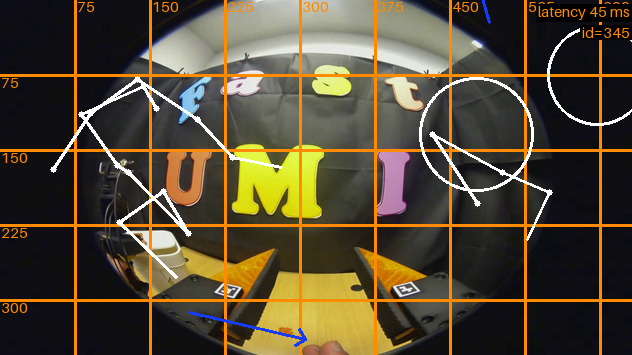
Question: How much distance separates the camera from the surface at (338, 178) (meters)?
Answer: 0.579 m

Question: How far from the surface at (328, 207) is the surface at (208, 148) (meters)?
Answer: 0.585 m

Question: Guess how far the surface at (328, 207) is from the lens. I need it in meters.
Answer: 0.576 m

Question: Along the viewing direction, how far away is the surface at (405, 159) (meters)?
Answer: 0.592 m

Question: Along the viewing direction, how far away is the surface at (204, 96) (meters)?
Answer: 0.564 m

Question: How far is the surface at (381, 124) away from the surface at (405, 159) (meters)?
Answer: 0.206 m

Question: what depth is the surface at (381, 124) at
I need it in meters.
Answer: 0.627 m

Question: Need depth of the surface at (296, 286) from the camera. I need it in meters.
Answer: 0.527 m

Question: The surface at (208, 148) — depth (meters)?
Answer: 0.558 m

